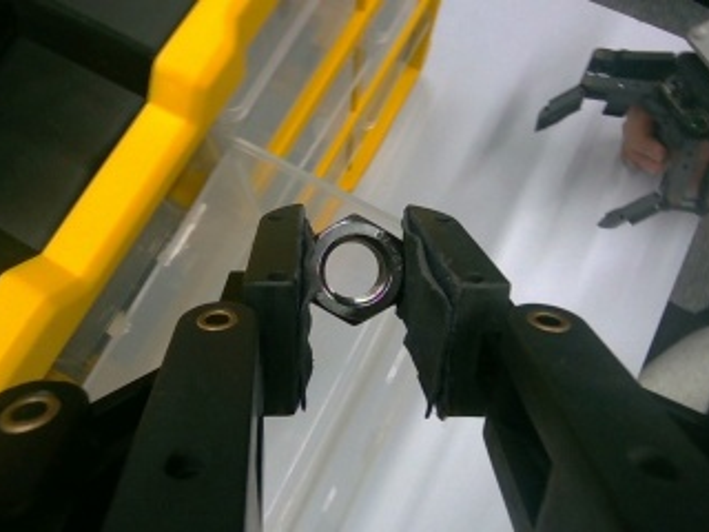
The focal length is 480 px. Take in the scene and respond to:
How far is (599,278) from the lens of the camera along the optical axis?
0.449 metres

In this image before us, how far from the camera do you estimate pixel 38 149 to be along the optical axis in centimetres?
12.7

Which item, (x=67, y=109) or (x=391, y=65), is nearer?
(x=67, y=109)

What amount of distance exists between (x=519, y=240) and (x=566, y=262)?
46mm

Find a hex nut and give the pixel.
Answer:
[357, 269]

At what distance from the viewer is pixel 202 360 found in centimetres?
6.8

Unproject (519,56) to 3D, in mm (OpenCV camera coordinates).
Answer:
(166, -212, 497)

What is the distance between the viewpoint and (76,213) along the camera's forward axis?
0.123 meters

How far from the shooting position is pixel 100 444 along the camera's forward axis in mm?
66

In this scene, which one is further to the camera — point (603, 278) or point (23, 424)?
point (603, 278)

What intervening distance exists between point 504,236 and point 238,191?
0.347 metres

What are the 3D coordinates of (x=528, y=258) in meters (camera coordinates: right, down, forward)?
(0.158, -0.007, 0.451)

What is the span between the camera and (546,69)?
49.4cm

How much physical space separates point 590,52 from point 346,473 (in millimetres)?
470

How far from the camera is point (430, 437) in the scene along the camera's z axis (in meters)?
0.412

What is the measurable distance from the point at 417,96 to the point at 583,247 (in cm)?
21.3

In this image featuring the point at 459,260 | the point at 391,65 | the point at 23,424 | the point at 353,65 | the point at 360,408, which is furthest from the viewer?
the point at 360,408

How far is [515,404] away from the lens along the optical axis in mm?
79
